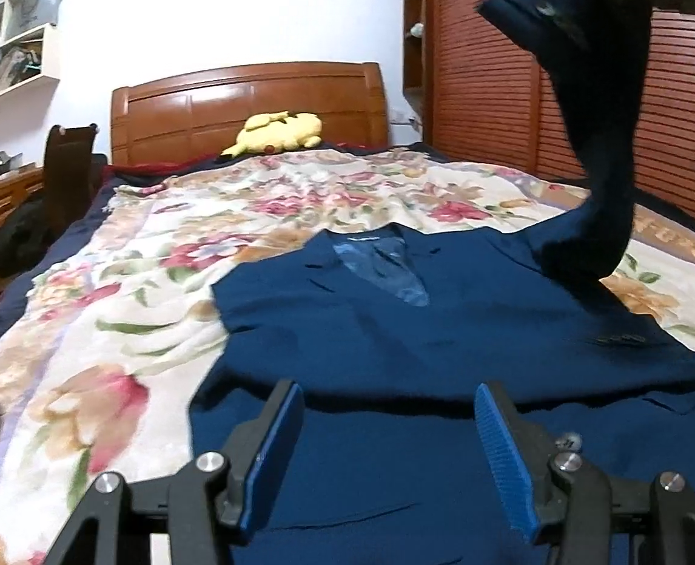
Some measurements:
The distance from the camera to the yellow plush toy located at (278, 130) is 63 inches.
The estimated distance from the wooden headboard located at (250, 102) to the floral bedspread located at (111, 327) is 64 inches.
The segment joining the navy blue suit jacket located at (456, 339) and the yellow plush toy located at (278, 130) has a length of 60 inches.
